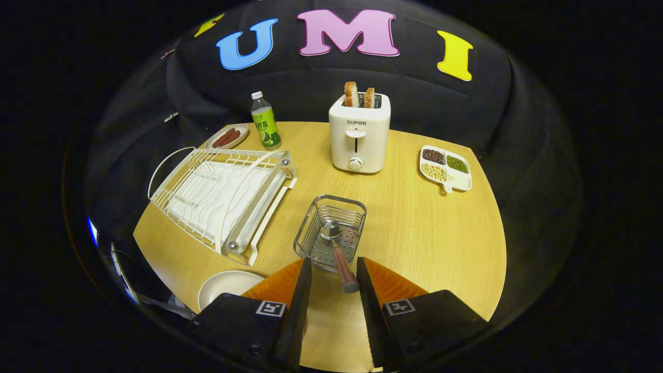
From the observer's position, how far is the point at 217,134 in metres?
0.56

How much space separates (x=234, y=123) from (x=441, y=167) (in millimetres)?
923

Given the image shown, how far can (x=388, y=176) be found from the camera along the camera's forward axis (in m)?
0.36

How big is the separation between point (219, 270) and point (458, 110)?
35.34 inches

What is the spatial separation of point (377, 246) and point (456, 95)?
25.91 inches

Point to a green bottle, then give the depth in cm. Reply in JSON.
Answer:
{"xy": [265, 123], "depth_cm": 39.5}

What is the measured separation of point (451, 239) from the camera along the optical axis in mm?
244

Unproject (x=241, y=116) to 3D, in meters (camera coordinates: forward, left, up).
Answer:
(0.656, 0.463, 0.432)

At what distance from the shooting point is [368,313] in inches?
2.88

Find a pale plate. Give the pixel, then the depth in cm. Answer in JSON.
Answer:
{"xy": [228, 287], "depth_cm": 19.6}

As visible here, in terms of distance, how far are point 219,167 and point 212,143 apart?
23.4 cm

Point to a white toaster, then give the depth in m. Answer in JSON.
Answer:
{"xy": [359, 134], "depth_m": 0.286}

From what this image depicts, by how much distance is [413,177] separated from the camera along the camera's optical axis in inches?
14.04

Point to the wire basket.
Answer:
(349, 243)

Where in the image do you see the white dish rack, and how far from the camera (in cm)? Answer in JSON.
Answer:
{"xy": [222, 194], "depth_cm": 35.2}

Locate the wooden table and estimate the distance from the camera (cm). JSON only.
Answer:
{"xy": [430, 244], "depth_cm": 24.5}

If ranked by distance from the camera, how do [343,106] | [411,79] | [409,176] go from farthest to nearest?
[411,79] → [409,176] → [343,106]

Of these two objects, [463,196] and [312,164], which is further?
[312,164]

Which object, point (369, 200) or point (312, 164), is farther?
point (312, 164)

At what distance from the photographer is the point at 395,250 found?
24.5cm

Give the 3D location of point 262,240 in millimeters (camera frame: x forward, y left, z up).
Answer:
(274, 132, -96)

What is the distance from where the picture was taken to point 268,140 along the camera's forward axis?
440mm

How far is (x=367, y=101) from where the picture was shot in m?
0.30
